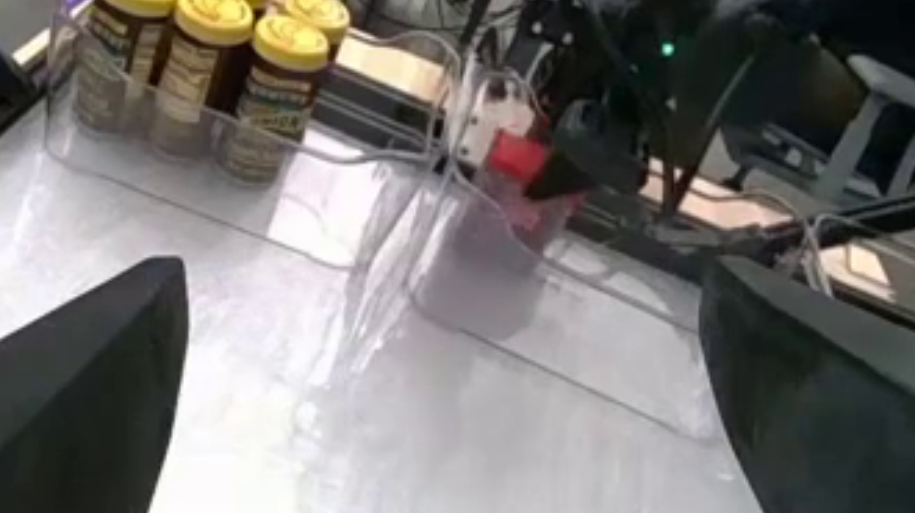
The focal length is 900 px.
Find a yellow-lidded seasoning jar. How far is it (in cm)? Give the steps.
Location: (214, 18)
Edge pixels: (165, 65), (239, 80)
Size in the image = sqrt((239 - 165)**2 + (80 - 65)**2) = 76 px
True size ~ 4.7 cm
Distance from the camera = focal length * true size / size in the image = 900 * 4.7 / 76 = 55.7 cm
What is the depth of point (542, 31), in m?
0.536
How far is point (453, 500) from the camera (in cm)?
46.9
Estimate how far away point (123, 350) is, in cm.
8.3
